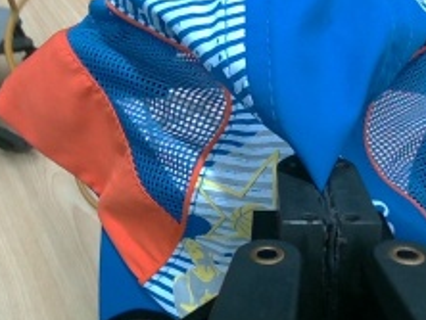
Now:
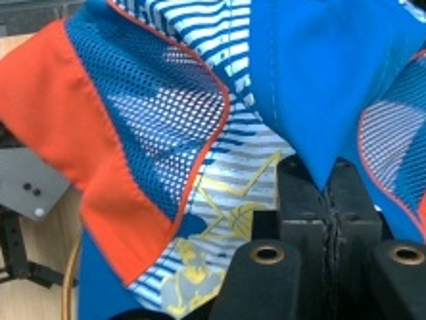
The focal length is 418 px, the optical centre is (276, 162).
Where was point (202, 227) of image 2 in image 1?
moved
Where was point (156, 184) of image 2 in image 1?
moved
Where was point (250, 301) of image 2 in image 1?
on the gripper
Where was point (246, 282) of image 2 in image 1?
on the gripper
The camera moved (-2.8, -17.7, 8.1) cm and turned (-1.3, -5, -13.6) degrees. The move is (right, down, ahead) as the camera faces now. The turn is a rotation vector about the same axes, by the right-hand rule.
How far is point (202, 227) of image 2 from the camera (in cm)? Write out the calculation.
Same point in image 1: it moved, so can't triangulate
Depth by eye ≈ 12.6 cm
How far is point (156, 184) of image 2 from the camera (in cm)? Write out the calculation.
Same point in image 1: it moved, so can't triangulate
Depth by eye ≈ 12.7 cm
